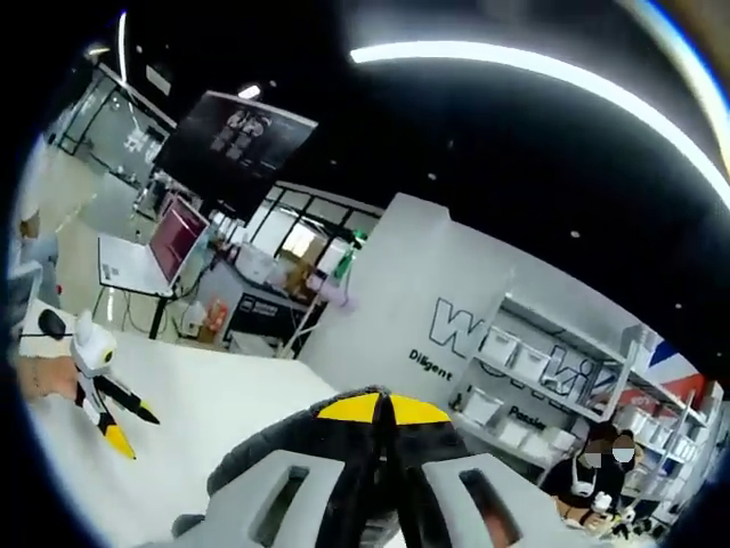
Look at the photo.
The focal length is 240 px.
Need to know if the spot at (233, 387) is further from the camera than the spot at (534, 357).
no
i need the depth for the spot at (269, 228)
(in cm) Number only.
489
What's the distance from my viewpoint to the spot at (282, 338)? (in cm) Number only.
274
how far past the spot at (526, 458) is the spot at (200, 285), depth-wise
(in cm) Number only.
87
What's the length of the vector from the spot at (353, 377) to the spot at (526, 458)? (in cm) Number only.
206
